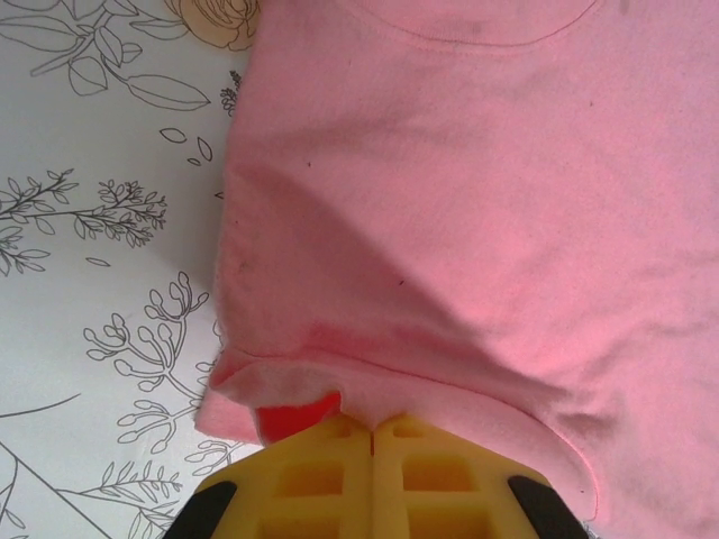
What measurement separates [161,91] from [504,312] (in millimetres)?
138

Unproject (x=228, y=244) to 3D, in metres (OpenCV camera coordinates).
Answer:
(-0.040, -0.008, 0.129)

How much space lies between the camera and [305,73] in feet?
0.421

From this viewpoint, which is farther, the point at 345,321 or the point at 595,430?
the point at 595,430

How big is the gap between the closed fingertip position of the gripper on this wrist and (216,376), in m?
0.062

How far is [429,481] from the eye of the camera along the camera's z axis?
2.87 inches

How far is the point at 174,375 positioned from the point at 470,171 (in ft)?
0.386

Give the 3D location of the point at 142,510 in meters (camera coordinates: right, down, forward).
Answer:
(-0.068, 0.074, 0.133)

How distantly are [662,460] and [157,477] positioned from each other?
0.777 ft

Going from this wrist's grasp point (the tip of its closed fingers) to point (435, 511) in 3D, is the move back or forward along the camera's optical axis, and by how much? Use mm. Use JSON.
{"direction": "back", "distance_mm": 35}

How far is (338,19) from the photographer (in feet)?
0.427

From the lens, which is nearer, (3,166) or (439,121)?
(3,166)

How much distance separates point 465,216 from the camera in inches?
6.14

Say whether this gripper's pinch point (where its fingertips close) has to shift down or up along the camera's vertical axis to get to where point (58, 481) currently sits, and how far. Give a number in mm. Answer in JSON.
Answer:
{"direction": "down", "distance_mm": 25}

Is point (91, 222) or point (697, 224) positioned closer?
point (91, 222)

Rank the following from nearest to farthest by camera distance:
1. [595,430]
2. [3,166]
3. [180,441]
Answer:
[3,166], [180,441], [595,430]

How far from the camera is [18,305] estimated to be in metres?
0.113

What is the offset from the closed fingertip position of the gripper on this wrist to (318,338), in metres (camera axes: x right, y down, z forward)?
(-0.016, -0.012, 0.047)

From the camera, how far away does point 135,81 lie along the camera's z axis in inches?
4.53

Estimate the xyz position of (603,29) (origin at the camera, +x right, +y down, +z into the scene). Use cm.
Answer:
(9.5, -9.5, 17.1)

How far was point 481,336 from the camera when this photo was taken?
0.544 feet

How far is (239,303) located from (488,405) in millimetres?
98

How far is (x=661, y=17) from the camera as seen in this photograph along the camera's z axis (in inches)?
7.16

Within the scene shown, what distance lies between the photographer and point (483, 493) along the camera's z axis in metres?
0.060

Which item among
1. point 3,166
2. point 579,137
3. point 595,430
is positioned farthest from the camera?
point 595,430

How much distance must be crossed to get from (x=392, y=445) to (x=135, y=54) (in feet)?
0.379

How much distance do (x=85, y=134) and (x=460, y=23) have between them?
11.9 cm
